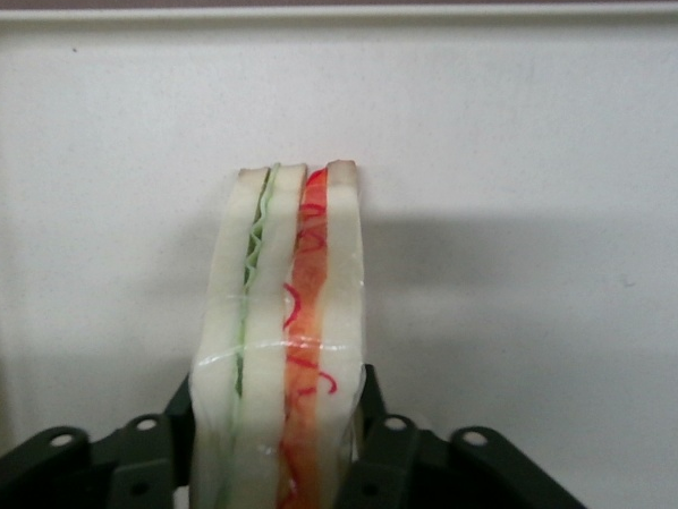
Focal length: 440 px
<question>Calculate the gripper-frame translation, excluding approach, that aligns the gripper with the pale tray at (518, 192). In cm, please. Leave out the unit. Use signs: + is right and down.</question>
<answer>9.6, -6.9</answer>
<question>How much further along its pointing direction must the tool tip go to reach the level of the pale tray at (518, 192)? In cm, please. Leave out the unit.</question>
<answer>3.0</answer>
<question>How far would the fingers have to move in a straight line to touch the sandwich at (288, 328)? In cm, please. Leave out the unit.</question>
<answer>5.2</answer>
